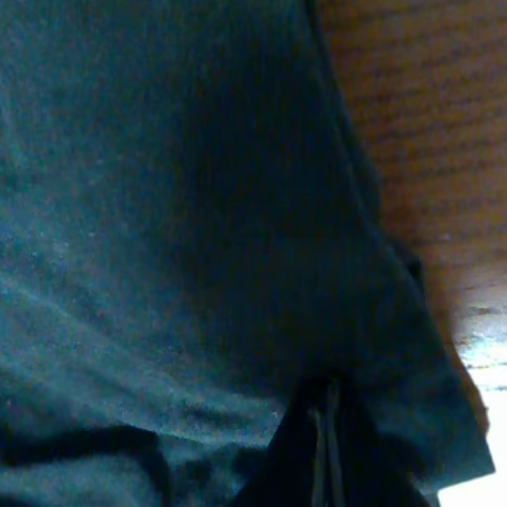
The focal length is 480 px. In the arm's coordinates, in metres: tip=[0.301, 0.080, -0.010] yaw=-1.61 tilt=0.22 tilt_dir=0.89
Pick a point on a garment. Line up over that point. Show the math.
Garment: pixel (132, 266)
Where the gripper would land: (324, 402)
Gap right in the picture ≈ -0.039 m
Gap up in the picture ≈ 0.028 m
Picture right, in the arm's axes = (cos(yaw), sin(yaw)) = (cos(-1.61), sin(-1.61)) = (-0.039, -0.999)
Picture up, in the arm's axes = (-sin(yaw), cos(yaw)) = (0.999, -0.039)
Move = gap right × picture right + gap up × picture up = -0.039 × (-0.039, -0.999) + 0.028 × (0.999, -0.039) = (0.029, 0.038) m
New position = tip + move = (0.301, 0.080) + (0.029, 0.038) = (0.330, 0.118) m
Distance to move = √(0.029² + 0.038²) = 0.048 m
Lined up before the move (within 0.02 m)? 0.048 ≥ 0.02, so no
